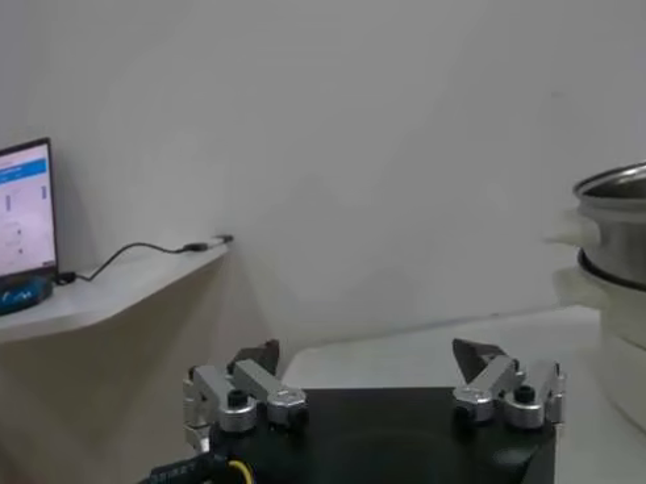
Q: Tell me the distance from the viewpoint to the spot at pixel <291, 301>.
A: approximately 75.7 cm
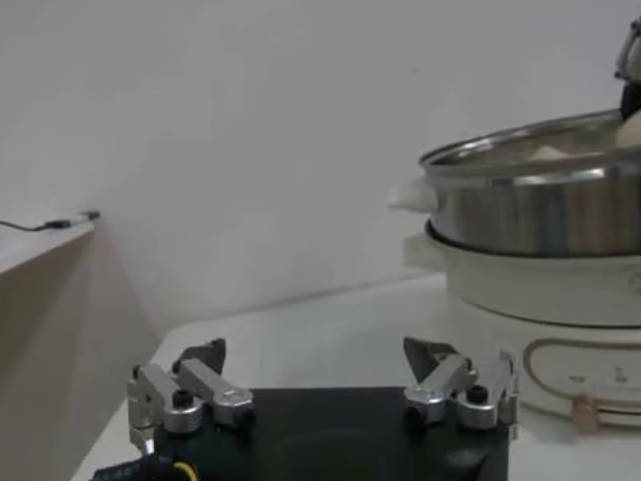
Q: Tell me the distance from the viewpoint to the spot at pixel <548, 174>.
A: approximately 31.1 cm
